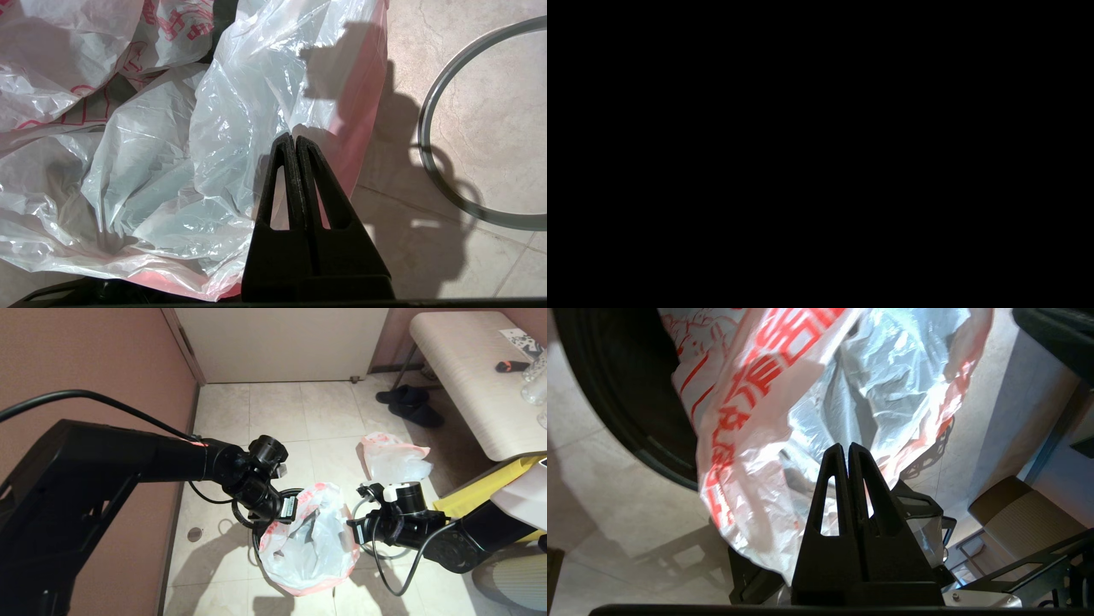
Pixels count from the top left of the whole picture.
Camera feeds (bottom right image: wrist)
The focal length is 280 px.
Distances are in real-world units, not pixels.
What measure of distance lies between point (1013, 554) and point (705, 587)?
114.0cm

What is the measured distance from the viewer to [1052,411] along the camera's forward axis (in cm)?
98.5

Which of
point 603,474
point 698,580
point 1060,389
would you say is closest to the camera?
point 603,474

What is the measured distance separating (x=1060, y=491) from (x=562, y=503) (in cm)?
155.4

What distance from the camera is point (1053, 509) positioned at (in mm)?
1071

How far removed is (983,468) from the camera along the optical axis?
1.047m

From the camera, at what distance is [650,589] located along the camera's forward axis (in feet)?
2.282

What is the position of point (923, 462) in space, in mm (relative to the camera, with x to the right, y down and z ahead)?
(311, -8, 846)

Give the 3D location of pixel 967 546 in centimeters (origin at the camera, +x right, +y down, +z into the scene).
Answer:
(84.8, 47.6, 159.8)

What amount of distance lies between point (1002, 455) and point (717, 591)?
109.8 cm

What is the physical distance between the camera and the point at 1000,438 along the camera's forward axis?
95.0 cm

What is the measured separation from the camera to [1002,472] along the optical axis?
1.137 meters

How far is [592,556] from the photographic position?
556 millimetres

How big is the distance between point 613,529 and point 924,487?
86.7 cm

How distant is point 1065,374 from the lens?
0.865 metres

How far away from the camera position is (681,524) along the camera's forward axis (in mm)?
598

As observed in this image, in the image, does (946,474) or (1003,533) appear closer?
(946,474)

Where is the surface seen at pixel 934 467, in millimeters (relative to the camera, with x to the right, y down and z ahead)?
(365, 7, 891)

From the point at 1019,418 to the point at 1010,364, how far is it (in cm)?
27.5

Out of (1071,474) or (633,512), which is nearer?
(633,512)

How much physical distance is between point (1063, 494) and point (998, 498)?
0.239 meters

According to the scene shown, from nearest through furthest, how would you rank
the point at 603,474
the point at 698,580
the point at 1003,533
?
the point at 603,474 → the point at 698,580 → the point at 1003,533

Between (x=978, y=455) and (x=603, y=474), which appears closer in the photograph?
(x=603, y=474)
